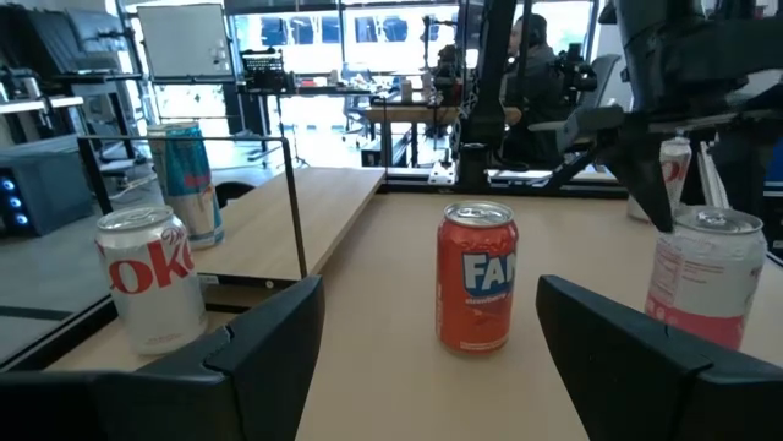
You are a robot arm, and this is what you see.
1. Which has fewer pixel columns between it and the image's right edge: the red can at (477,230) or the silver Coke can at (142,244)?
the red can
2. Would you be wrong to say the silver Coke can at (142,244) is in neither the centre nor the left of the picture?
yes
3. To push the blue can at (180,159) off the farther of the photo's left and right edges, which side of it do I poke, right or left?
left
